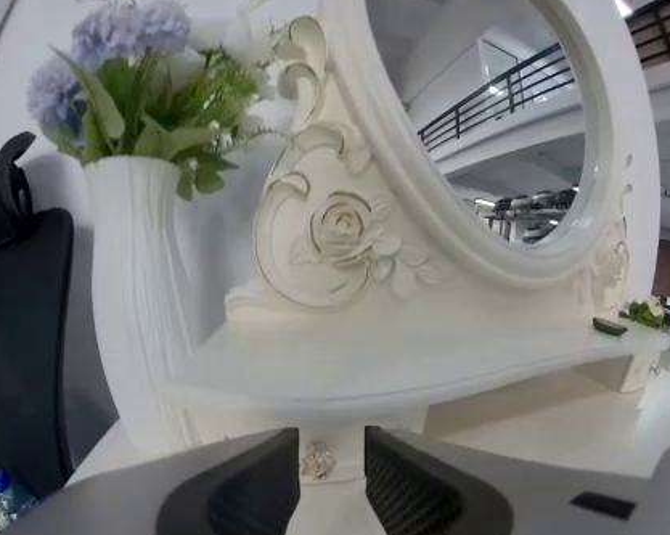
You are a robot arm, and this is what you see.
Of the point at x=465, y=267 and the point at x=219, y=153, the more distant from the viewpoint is the point at x=465, y=267.
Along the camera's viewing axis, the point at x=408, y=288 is 10.2 inches out.
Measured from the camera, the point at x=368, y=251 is 9.7 inches away.
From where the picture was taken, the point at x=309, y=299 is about 9.6 inches away.
